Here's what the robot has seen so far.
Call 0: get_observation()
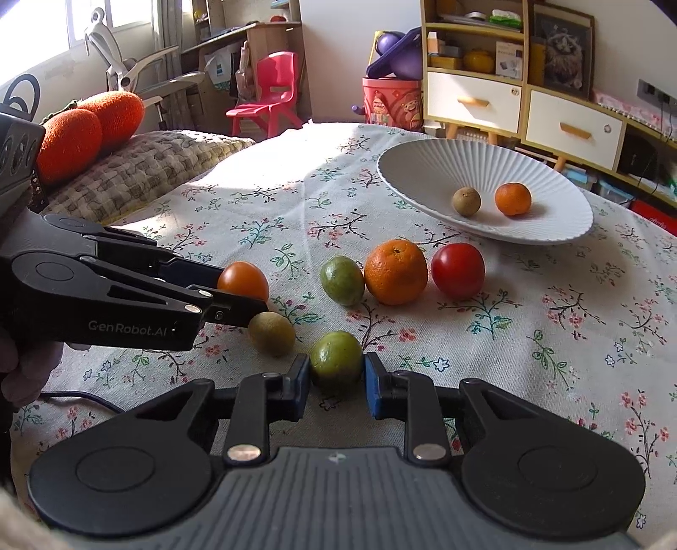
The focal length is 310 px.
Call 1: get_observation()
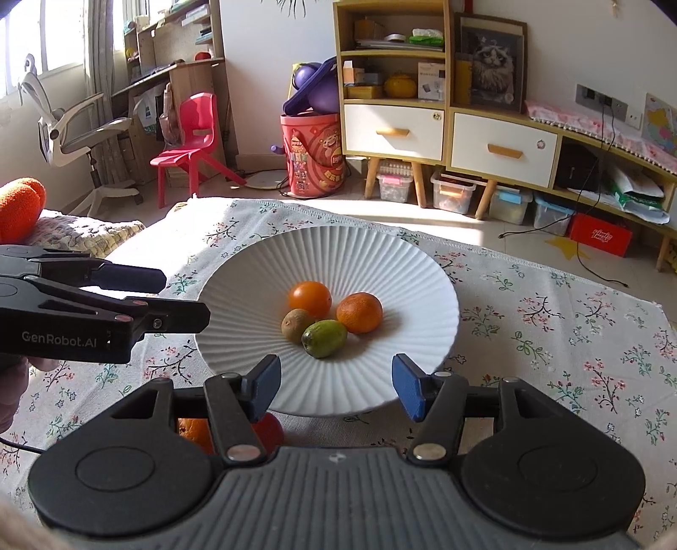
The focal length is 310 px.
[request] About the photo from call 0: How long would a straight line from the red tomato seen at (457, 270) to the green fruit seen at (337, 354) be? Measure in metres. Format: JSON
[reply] {"answer_m": 0.101}
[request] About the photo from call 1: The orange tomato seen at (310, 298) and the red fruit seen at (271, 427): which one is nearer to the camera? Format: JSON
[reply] {"answer": "red fruit"}
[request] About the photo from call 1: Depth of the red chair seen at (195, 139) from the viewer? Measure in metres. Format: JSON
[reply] {"answer_m": 1.320}
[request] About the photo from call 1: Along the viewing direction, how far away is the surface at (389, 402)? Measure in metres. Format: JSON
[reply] {"answer_m": 0.172}
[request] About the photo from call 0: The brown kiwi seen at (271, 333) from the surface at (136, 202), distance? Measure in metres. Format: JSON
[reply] {"answer_m": 0.330}
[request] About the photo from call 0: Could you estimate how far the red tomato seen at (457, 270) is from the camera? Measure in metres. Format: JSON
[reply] {"answer_m": 0.187}
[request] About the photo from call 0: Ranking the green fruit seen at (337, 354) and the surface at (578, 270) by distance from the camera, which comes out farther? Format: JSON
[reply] {"answer": "surface at (578, 270)"}
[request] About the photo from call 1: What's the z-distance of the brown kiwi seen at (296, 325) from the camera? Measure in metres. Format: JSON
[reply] {"answer_m": 0.243}
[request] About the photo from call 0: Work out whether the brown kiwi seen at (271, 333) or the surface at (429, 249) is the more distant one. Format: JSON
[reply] {"answer": "surface at (429, 249)"}
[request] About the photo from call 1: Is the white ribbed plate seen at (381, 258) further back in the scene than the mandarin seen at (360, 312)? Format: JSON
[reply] {"answer": true}
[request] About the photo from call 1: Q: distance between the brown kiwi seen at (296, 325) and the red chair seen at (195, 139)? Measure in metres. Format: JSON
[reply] {"answer_m": 1.475}
